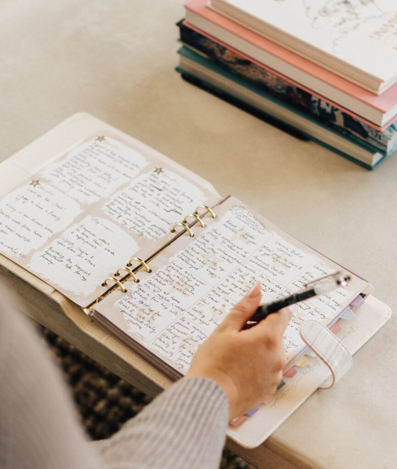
Q: real length of the pen clip? (in cm) Digits only.
A: 3.4
